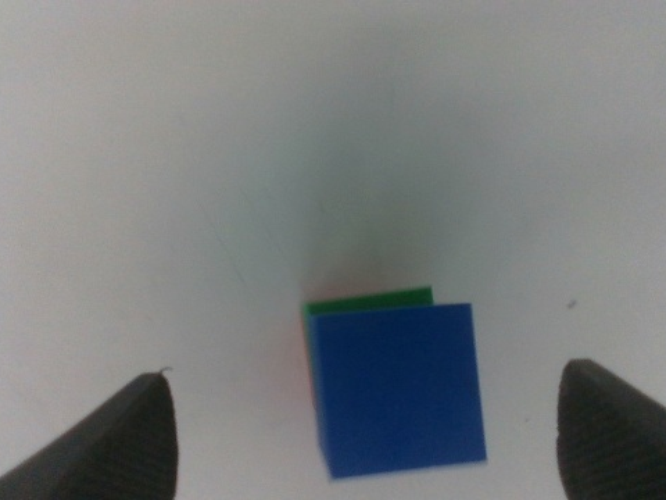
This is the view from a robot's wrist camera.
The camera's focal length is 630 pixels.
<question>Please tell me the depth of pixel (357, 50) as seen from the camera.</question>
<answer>Approximately 13.0 inches.</answer>
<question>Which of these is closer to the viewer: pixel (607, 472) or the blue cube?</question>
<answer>Pixel (607, 472).</answer>
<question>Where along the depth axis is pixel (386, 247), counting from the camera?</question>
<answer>Approximately 12.9 inches.</answer>
